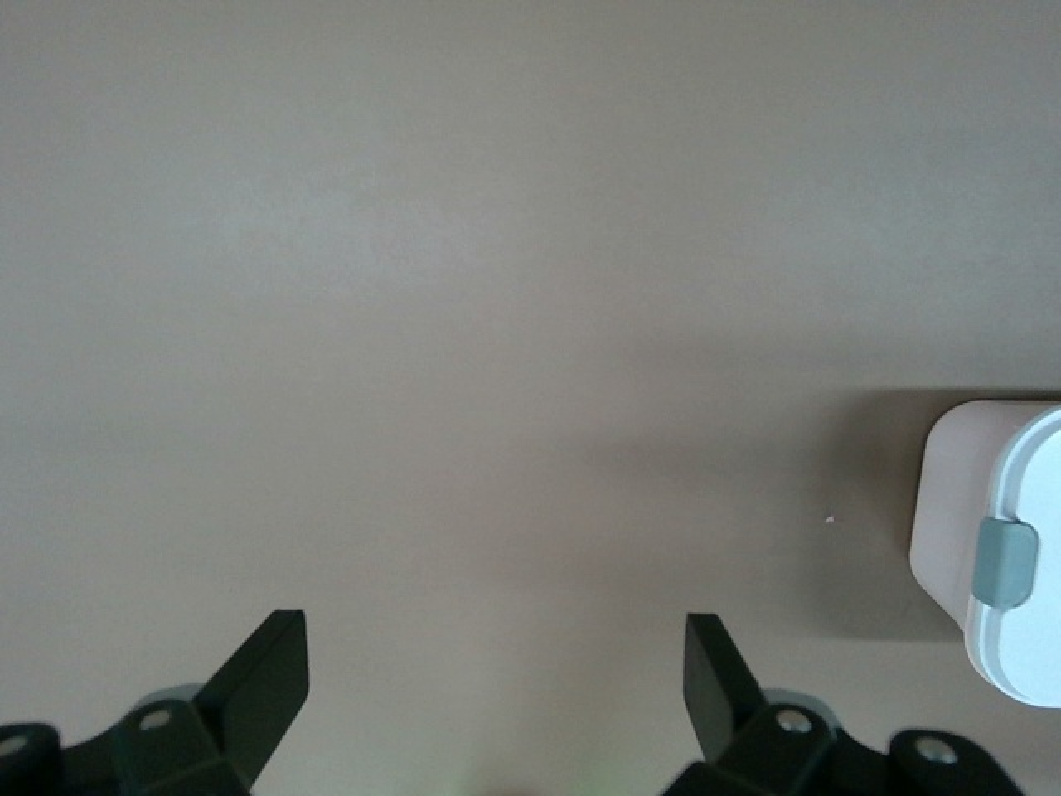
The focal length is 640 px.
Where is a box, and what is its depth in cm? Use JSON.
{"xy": [998, 558], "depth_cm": 46.0}
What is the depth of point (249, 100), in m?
0.558
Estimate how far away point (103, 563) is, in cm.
64.4
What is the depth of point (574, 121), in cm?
55.8
